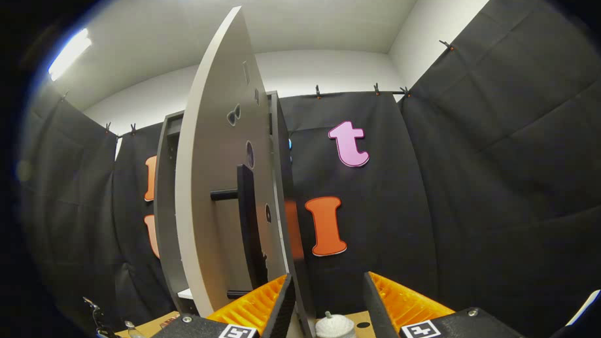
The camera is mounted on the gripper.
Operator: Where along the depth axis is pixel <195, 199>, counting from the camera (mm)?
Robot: 132 millimetres
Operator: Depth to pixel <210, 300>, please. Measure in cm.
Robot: 10.5 centimetres
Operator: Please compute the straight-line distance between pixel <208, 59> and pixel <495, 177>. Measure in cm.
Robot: 86.3 centimetres
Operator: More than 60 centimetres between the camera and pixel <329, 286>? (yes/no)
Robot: yes
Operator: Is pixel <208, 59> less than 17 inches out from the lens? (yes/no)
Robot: yes
